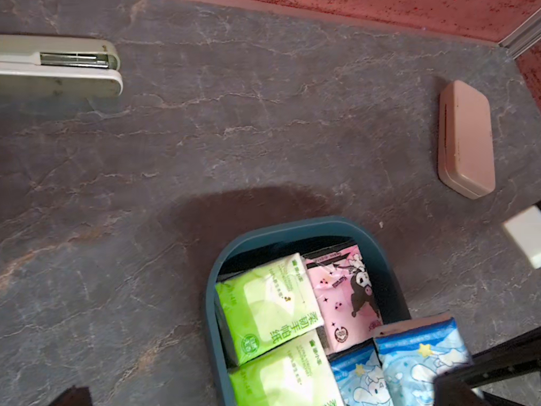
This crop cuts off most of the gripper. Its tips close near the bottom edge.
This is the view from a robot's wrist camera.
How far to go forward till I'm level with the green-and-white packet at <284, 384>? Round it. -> 4 inches
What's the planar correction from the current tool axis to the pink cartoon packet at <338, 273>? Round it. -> Right: 2 inches and down: 4 inches
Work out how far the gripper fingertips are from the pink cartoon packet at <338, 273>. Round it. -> 8 inches
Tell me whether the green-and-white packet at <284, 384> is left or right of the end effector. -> Right
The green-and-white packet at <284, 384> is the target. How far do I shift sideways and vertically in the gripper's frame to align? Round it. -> Right: 1 inch and down: 5 inches
